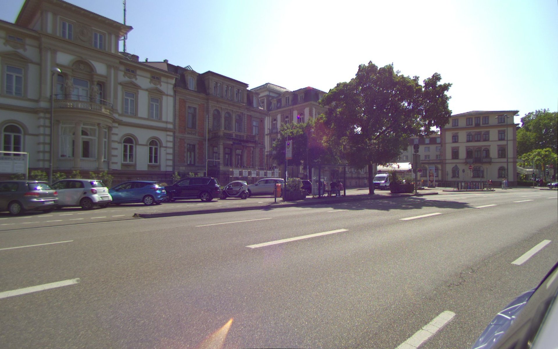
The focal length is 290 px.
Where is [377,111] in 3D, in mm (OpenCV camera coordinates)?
(7094, -4004, 19995)

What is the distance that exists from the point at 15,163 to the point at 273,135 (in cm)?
4704

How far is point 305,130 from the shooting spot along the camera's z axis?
140 feet

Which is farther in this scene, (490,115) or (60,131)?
(490,115)

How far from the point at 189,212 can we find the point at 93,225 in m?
3.67

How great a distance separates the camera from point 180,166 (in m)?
31.6

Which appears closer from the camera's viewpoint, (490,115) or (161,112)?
(161,112)

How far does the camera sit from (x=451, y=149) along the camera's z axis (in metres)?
67.9

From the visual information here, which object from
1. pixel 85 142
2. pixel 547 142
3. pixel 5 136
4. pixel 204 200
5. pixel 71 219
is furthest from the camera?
pixel 547 142

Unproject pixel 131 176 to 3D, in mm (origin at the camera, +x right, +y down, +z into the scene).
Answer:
(-13728, 471, 27559)

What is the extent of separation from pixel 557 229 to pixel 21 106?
101 ft

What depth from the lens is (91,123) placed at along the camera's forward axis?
23.4 m

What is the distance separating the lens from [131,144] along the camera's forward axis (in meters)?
27.9

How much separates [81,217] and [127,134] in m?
18.3

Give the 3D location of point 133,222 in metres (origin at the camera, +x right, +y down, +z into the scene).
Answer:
(-4.79, 1.67, 9.73)

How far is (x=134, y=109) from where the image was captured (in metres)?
28.1

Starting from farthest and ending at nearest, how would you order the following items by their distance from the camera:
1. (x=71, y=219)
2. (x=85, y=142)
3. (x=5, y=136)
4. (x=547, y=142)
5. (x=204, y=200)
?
(x=547, y=142)
(x=85, y=142)
(x=5, y=136)
(x=204, y=200)
(x=71, y=219)

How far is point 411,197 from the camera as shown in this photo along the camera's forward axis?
2162 centimetres

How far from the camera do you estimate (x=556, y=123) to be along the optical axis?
7444cm

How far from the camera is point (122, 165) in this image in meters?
27.2

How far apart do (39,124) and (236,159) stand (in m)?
20.4

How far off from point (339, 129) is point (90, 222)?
17.7 m

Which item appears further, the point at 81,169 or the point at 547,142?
the point at 547,142
